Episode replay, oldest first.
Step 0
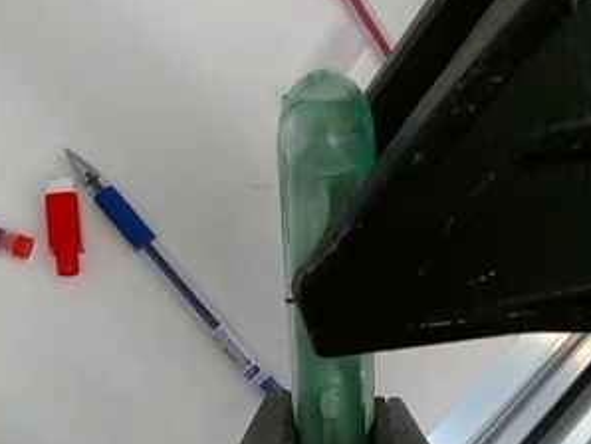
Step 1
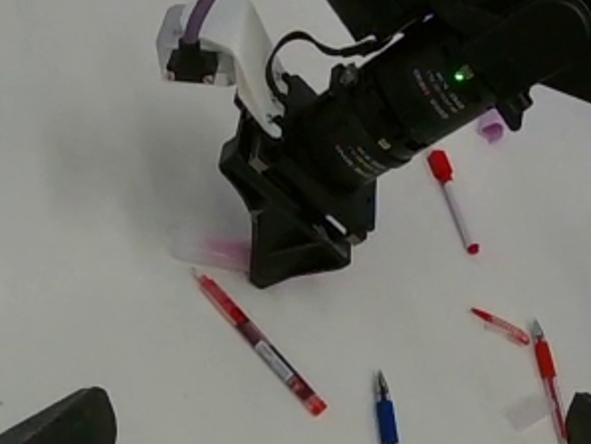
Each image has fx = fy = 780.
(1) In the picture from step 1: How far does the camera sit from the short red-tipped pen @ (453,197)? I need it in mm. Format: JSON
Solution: {"value_mm": 655}
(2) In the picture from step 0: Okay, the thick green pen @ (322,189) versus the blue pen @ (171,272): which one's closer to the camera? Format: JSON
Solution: {"value": "thick green pen"}
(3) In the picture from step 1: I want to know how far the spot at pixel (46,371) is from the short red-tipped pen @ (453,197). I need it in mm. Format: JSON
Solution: {"value_mm": 369}
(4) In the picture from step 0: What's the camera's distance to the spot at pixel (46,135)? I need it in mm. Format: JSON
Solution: {"value_mm": 348}
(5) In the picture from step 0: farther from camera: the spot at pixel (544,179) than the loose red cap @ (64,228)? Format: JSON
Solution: {"value": false}
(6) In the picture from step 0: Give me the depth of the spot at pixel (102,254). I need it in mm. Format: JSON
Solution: {"value_mm": 332}
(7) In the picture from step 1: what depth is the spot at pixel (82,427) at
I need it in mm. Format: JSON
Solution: {"value_mm": 130}
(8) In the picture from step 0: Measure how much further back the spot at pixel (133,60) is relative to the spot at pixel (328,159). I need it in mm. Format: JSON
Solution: {"value_mm": 265}
